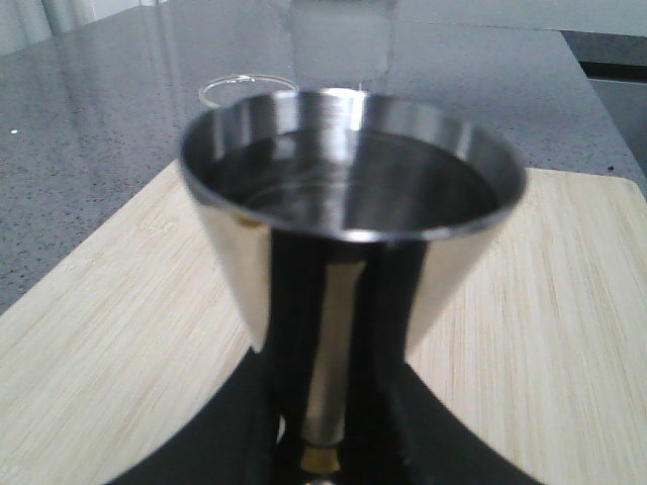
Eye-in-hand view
What's the depth of the spot at pixel [50, 385] in this frame (mm)? A rough figure will do. Reply in plain English.
Answer: It's about 170 mm away.
Find the difference in distance from the camera, the spot at pixel [362, 72] versus the spot at pixel [305, 201]. [mm] A rough figure will do. Reply in plain English.
Answer: The spot at pixel [362, 72] sits 414 mm further back.
What depth would a depth sensor at the camera report for the spot at pixel [588, 64] (mm)? A rough figure will do. Reply in plain English.
Answer: That's 731 mm.
How far would I have to move to get from the spot at pixel [305, 201] to the spot at pixel [606, 311] in a straight line (mm)? A rough figure will do. Reply in plain English.
Answer: Roughly 176 mm in a straight line.
Could you estimate how far the spot at pixel [590, 17] is from the camera (mm)? A rough figure will do. Reply in plain English.
Answer: That's 760 mm.
Can you tell how far the spot at pixel [47, 141] is from the camera (mm)? A rough figure will do. Reply in plain English.
Answer: The spot at pixel [47, 141] sits about 373 mm away.
How far away does the spot at pixel [606, 311] sit from the point where this was shot (mm)? A rough figure will do. Reply in plain English.
Answer: Around 222 mm.
